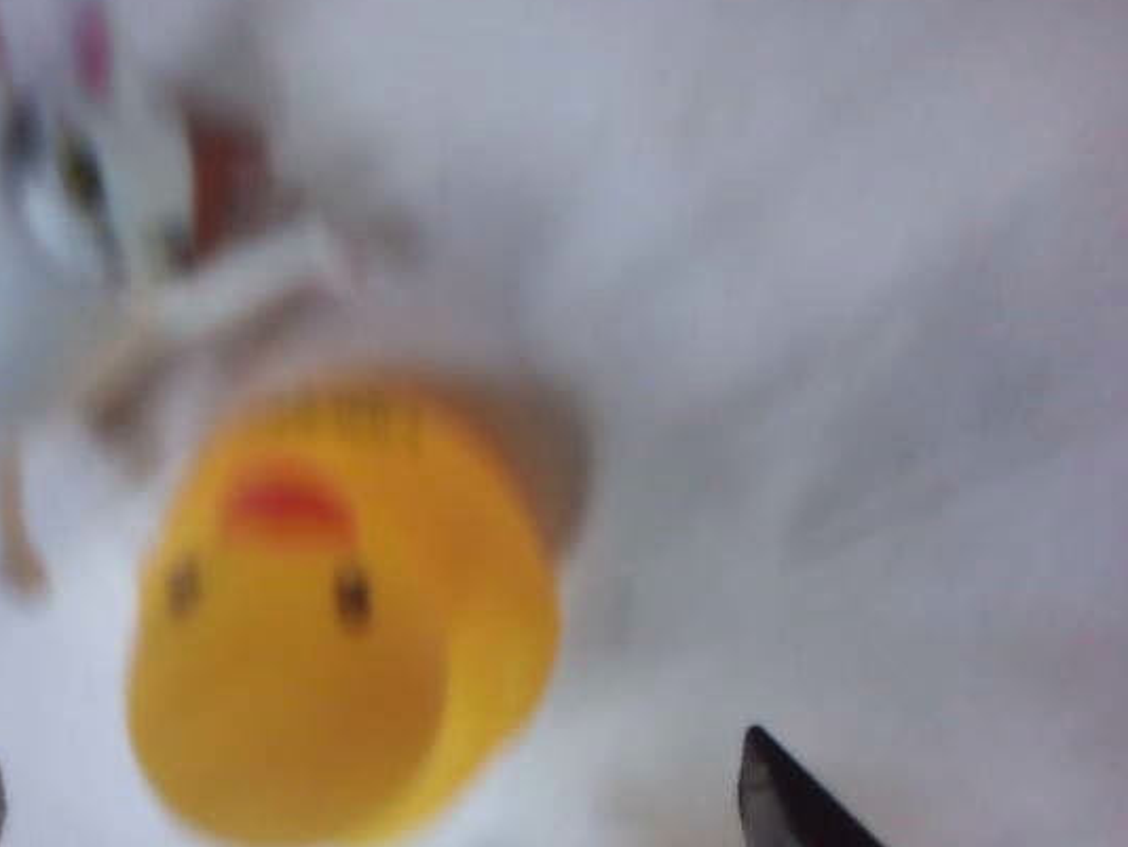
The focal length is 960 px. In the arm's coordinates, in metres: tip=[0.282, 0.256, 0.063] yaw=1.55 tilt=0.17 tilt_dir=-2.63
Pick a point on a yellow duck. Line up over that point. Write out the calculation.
Yellow duck: pixel (351, 626)
Where the gripper would land: (374, 744)
Offset right in the image ~ 0.001 m
Offset up in the image ~ 0.020 m
Image right, in the arm's axes = (cos(yaw), sin(yaw)) = (cos(1.55), sin(1.55)) = (0.021, 1.000)
Image up, in the arm's axes = (-sin(yaw), cos(yaw)) = (-1.000, 0.021)
Move = offset right * image right + offset up * image up = 0.001 * (0.021, 1.000) + 0.020 * (-1.000, 0.021) = (-0.020, 0.001) m
Goal = tip + move = (0.282, 0.256) + (-0.020, 0.001) = (0.262, 0.257) m
Length of the move = sqrt((-0.020)**2 + 0.001**2) = 0.02002 m
Lined up to begin with (within 0.02 m)? 0.02002 >= 0.02, so no
